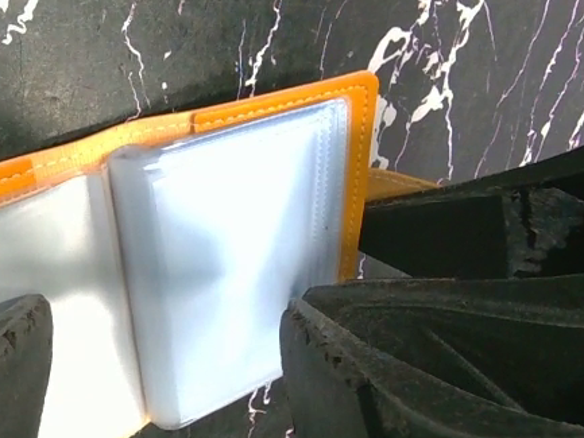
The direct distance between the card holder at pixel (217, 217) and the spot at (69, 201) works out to 4 centimetres.
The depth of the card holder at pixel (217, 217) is 16 centimetres.
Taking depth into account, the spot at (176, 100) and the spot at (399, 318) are 9 centimetres apart.
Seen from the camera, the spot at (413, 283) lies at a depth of 17 centimetres.
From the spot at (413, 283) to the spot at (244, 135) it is 6 centimetres.
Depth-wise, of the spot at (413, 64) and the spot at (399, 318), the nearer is the spot at (399, 318).
